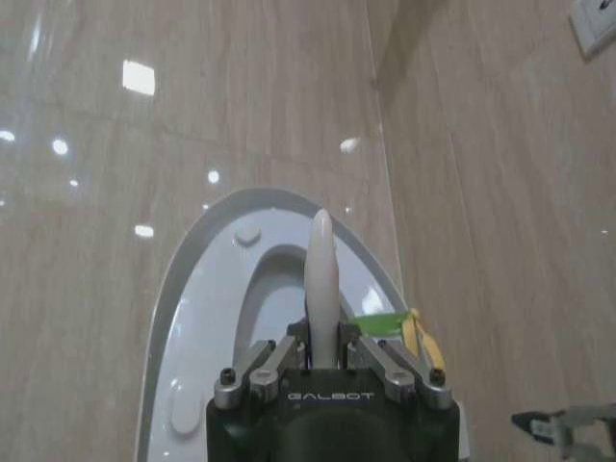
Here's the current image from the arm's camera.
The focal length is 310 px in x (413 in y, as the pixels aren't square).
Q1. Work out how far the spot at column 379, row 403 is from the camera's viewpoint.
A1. 118 mm.

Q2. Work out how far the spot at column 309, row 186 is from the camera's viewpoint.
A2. 895 mm.

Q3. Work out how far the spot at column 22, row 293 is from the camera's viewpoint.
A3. 563 mm.

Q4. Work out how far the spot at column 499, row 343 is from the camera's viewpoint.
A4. 661 mm.

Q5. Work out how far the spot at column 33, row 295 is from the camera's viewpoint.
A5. 568 mm.

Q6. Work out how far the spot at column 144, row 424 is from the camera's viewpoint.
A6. 298 mm.

